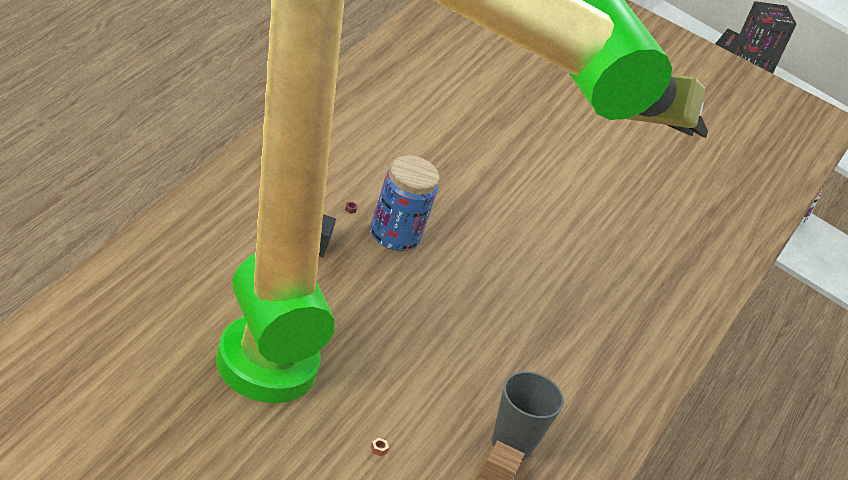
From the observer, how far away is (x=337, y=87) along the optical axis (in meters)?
2.651

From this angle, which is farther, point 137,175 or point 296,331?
point 137,175

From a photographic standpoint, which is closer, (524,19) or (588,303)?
(524,19)

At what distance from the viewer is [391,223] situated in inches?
92.72

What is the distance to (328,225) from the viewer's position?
2.329m

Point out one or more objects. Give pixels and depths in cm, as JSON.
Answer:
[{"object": "cube", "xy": [502, 463], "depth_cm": 208.0}, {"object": "jar", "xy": [405, 203], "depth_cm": 232.7}]

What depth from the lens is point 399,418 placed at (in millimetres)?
2146

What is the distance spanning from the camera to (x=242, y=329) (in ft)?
7.036

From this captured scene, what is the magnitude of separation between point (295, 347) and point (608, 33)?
55.7 centimetres

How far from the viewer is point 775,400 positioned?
351.5cm

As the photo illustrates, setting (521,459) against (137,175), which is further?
(137,175)

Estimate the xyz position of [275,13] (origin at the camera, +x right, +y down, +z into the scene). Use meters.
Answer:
(-0.155, -0.237, 1.749)

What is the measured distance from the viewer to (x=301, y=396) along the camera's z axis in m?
2.132

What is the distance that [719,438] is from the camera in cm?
338.5

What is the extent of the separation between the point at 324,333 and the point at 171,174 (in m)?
1.578

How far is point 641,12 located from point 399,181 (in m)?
0.930

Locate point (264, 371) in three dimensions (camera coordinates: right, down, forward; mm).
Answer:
(-200, 165, 2099)

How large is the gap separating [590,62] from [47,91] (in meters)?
2.093
